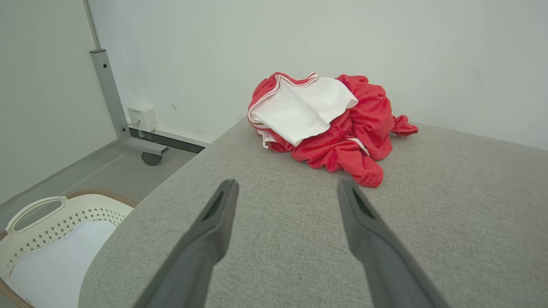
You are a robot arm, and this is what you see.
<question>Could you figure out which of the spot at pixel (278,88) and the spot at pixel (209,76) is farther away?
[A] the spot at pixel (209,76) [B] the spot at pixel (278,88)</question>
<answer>[A] the spot at pixel (209,76)</answer>
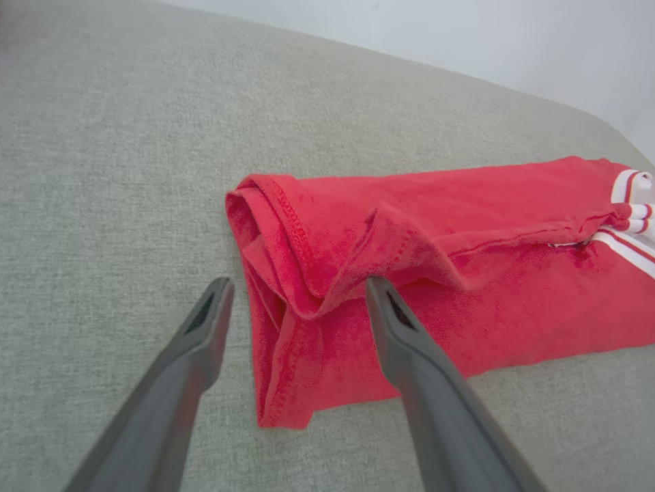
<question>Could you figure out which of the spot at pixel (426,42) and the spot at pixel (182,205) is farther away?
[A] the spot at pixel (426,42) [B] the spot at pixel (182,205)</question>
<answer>[A] the spot at pixel (426,42)</answer>
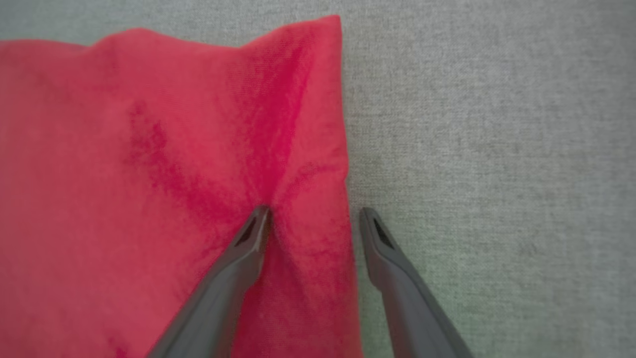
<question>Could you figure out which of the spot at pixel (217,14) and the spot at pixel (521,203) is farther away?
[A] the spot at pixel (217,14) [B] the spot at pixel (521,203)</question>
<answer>[A] the spot at pixel (217,14)</answer>
